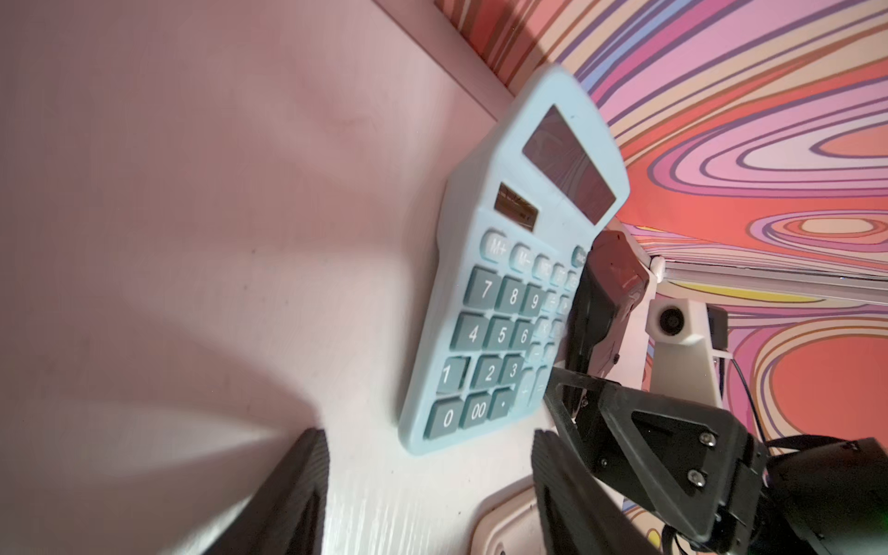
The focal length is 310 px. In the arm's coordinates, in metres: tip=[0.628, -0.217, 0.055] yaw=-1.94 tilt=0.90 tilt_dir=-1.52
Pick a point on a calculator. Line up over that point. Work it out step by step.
Calculator: at (538, 189)
Spot straight below the gripper: (402, 421)
Gap right in the picture: about 0.053 m
Gap up in the picture: about 0.076 m
Picture right, in the arm's axes = (cos(yaw), sin(yaw)) = (cos(-1.94), sin(-1.94)) = (-0.361, -0.933)
Picture up, in the arm's axes = (-sin(yaw), cos(yaw)) = (0.933, -0.361)
Move = gap right * picture right + gap up * picture up = 0.053 * (-0.361, -0.933) + 0.076 * (0.933, -0.361) = (0.052, -0.077) m
Target = tip + move = (0.628, -0.217) + (0.052, -0.077) = (0.680, -0.294) m
Length of the move = sqrt(0.052^2 + (-0.077)^2) = 0.093 m
Already lined up (within 0.02 m)? 0.093 >= 0.02, so no
